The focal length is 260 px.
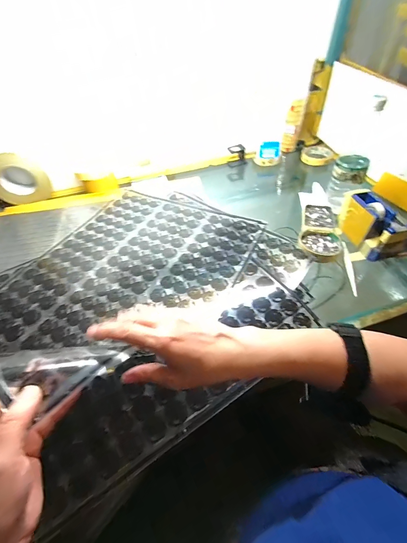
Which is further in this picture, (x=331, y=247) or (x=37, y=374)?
(x=331, y=247)

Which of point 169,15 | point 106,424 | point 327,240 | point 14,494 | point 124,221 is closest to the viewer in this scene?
point 14,494

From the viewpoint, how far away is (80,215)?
0.654m

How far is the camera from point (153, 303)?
1.471ft

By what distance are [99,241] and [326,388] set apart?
50.9cm

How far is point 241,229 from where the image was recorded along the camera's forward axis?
56.4 cm

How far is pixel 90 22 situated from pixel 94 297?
81.1 centimetres

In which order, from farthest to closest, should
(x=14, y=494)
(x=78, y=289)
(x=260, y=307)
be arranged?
1. (x=78, y=289)
2. (x=260, y=307)
3. (x=14, y=494)

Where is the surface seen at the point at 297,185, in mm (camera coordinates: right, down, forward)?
(386, -354, 1052)

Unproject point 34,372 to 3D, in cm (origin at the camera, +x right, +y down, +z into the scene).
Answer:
(-15.8, 9.5, 24.1)

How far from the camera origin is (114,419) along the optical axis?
34.4cm

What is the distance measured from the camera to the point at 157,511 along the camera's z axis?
402 millimetres

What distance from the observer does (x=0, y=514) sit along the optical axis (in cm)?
17.8

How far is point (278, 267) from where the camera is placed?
484 millimetres

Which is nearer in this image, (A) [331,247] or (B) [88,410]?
(B) [88,410]

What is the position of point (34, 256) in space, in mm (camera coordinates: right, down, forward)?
(-365, -32, 556)

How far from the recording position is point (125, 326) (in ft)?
0.817

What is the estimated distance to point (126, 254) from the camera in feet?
1.770

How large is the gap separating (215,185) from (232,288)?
53.1cm

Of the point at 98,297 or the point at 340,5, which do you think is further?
the point at 340,5

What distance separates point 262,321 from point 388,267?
521mm

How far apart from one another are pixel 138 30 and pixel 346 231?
83.9 centimetres

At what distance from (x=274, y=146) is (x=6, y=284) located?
77.6 centimetres
